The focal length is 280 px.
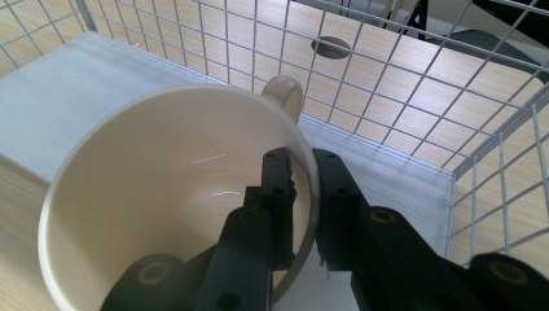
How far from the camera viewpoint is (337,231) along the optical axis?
0.077 metres

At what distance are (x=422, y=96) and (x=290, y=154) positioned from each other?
0.249 metres

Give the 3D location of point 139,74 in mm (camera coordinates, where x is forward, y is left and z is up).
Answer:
(272, 131, 78)

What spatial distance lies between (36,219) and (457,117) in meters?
0.375

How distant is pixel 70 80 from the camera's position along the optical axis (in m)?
0.259

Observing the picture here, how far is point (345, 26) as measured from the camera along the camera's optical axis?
39.3cm

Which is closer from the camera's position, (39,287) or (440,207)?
(39,287)

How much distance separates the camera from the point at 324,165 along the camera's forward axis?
9.2 cm

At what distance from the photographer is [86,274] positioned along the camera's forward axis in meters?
0.091

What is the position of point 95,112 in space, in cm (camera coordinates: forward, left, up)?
(23.7, 15.2, 3.7)

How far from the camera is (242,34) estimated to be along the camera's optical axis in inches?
13.74

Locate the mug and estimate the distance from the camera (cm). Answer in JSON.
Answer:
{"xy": [161, 195], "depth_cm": 16.4}

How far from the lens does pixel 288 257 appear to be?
0.256 feet

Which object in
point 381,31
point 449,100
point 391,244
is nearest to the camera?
point 391,244

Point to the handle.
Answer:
[285,96]

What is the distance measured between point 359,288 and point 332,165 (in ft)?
0.122

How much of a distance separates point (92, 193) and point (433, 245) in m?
0.200

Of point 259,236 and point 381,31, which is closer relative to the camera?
point 259,236

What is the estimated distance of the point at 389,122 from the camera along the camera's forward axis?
27.3 cm
